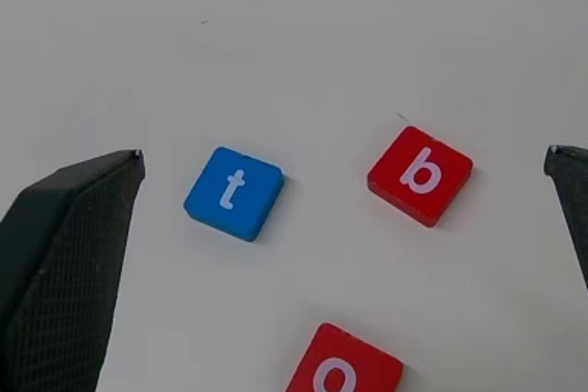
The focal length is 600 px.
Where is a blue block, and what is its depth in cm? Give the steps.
Position in the image: (237, 188)
Edges: (216, 228), (251, 158)
Apparent size = sqrt((251 - 216)^2 + (228 - 158)^2) = 78 px
Real size: about 3.2 cm
Depth = focal length * real size / apparent size = 600 * 3.2 / 78 = 24.6 cm
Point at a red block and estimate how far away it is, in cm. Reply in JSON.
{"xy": [345, 380], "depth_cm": 19.9}
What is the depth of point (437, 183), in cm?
23.8
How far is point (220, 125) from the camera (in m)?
0.273
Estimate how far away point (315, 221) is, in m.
0.242
